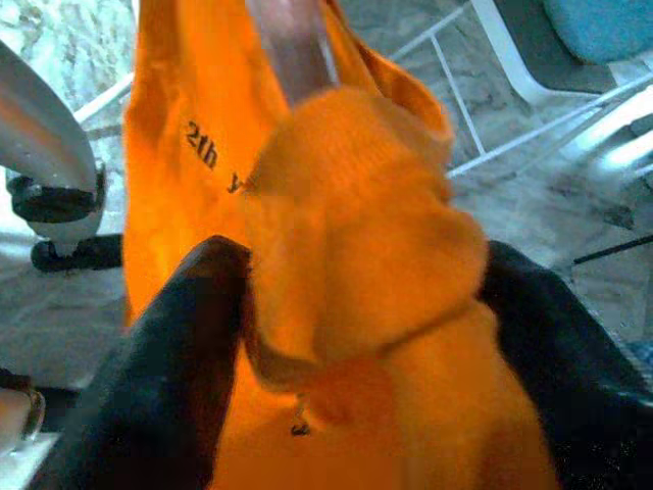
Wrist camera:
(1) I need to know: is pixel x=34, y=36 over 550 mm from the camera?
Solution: yes
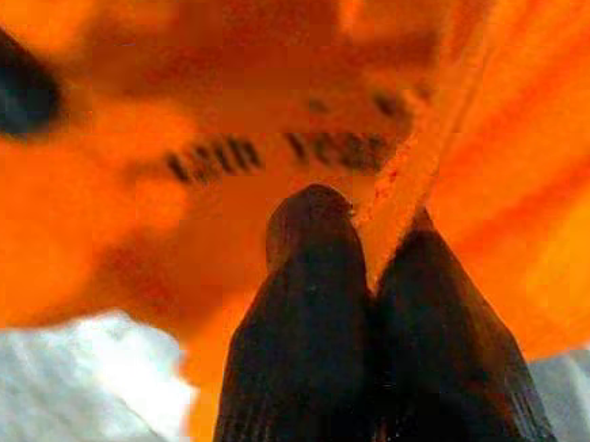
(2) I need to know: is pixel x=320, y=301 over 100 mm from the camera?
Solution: no
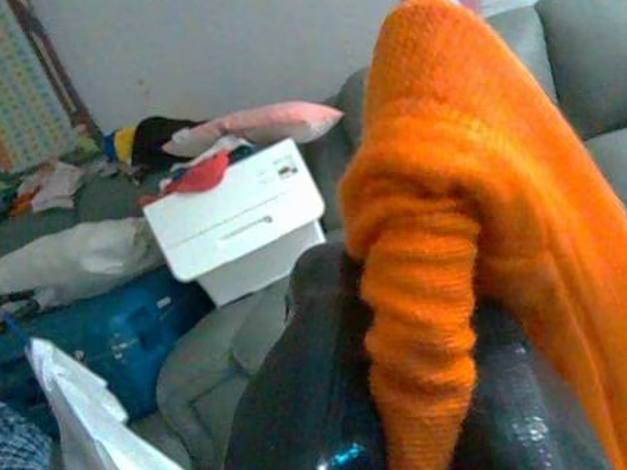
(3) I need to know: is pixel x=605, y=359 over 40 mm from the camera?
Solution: yes
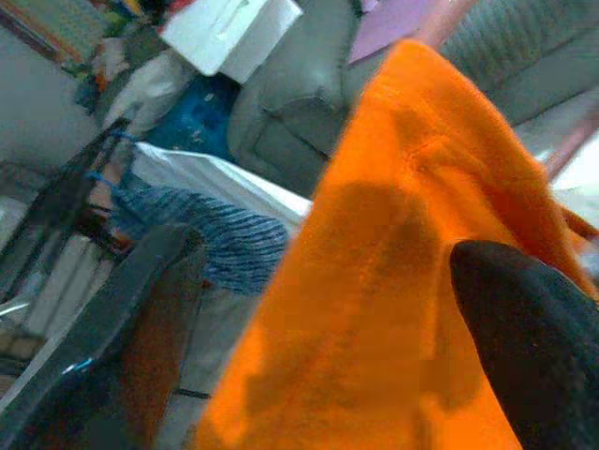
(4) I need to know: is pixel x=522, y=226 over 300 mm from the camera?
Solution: no
